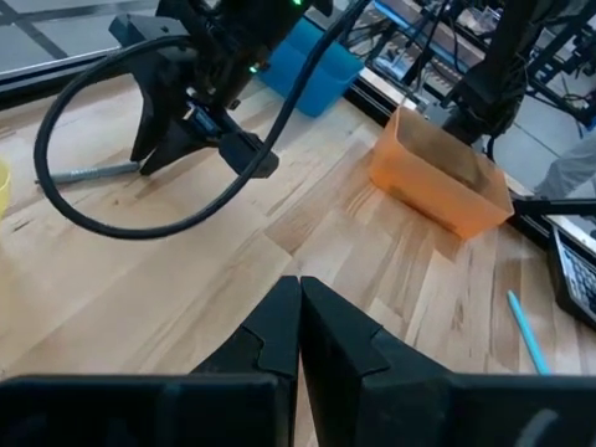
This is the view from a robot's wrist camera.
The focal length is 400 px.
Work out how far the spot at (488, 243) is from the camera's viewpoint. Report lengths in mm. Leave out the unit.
590
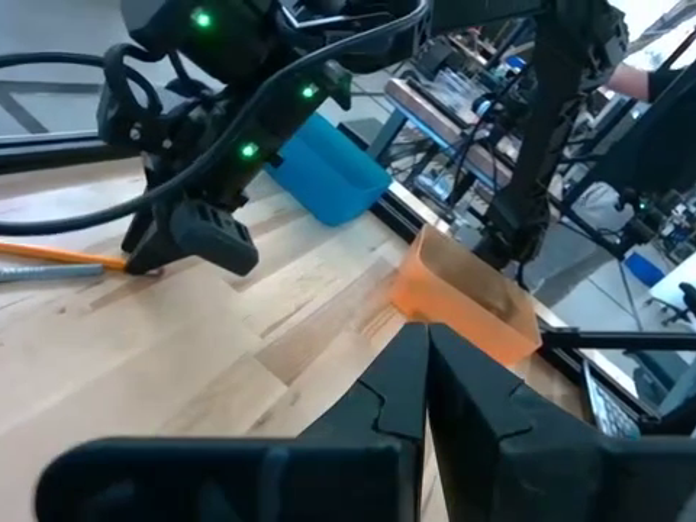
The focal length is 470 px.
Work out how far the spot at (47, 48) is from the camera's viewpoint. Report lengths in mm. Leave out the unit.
2251
